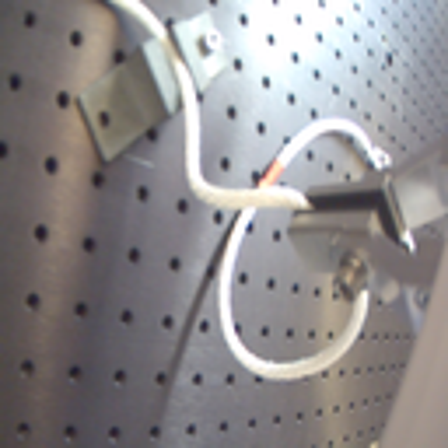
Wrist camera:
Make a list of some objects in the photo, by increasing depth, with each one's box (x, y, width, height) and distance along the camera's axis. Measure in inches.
metal bracket: [77, 14, 151, 147]; 7.1 in
perforated metal panel: [0, 0, 448, 448]; 7.1 in

